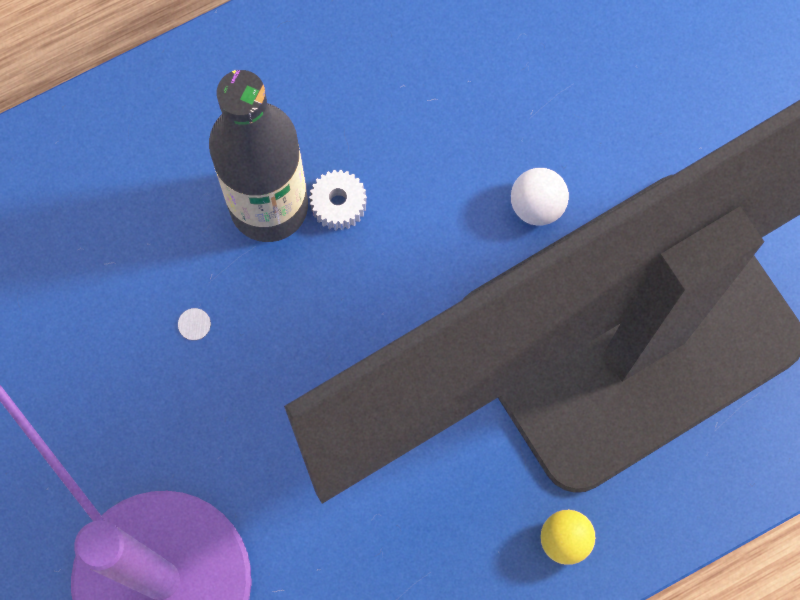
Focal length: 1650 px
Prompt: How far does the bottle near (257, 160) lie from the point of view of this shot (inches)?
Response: 42.6in.

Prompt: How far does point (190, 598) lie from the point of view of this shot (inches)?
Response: 45.6in.

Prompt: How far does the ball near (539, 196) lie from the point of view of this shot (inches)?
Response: 47.3in.

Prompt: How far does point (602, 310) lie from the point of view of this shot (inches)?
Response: 40.4in.

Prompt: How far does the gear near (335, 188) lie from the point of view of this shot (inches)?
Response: 48.4in.

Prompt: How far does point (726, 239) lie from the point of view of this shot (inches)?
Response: 37.3in.

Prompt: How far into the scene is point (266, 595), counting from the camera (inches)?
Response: 46.2in.

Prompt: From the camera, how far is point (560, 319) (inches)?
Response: 37.9in.

